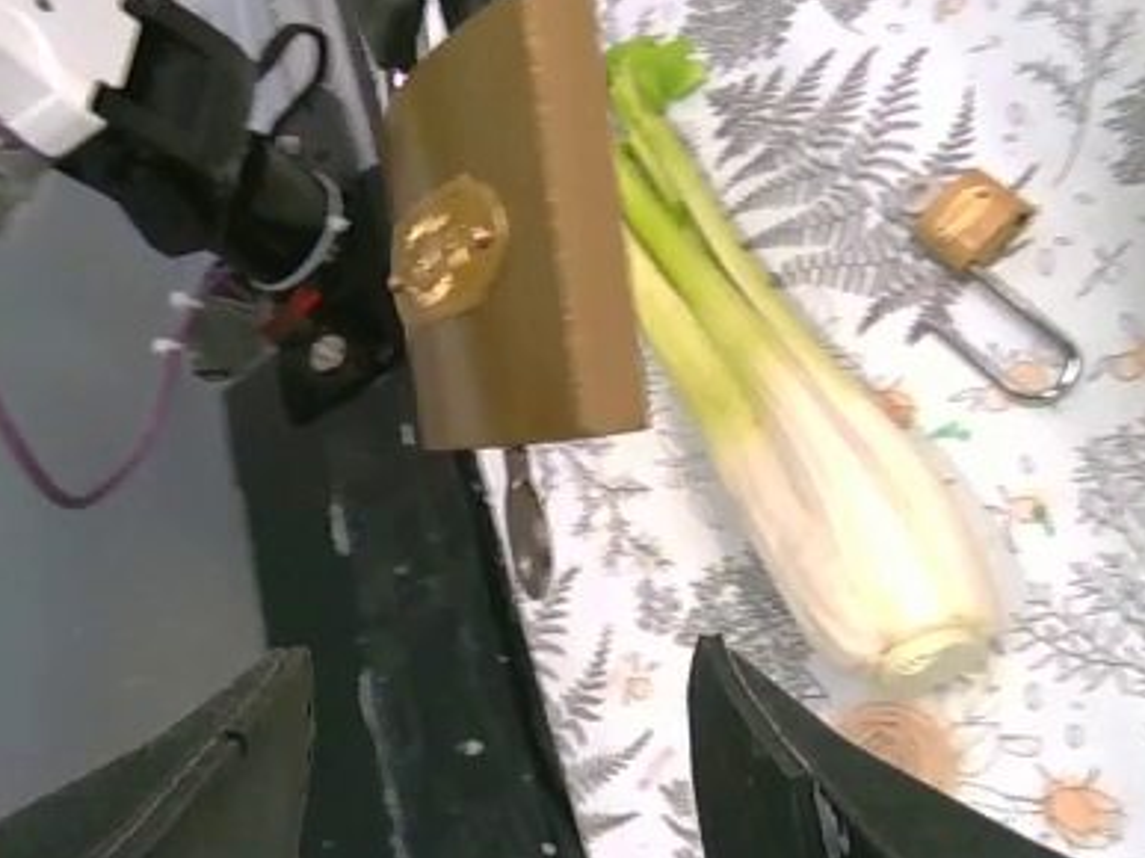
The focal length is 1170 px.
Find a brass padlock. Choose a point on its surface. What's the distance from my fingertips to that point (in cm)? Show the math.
Where the fingertips would meet: pixel (502, 671), depth ≈ 14.9 cm
Brass padlock: pixel (501, 181), depth ≈ 13.3 cm
Forward = object depth − fingertip depth = 13.3 − 14.9 = -1.6 cm
Right of the fingertips ≈ 0.0 cm
Down from the fingertips ≈ -5.8 cm
Straight-line distance = √(forward² + right² + down²) = √((-1.6)² + 0.0² + (-5.8)²) = 6.0 cm
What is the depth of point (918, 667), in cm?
31.7
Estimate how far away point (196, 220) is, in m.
0.517
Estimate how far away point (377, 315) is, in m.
0.550
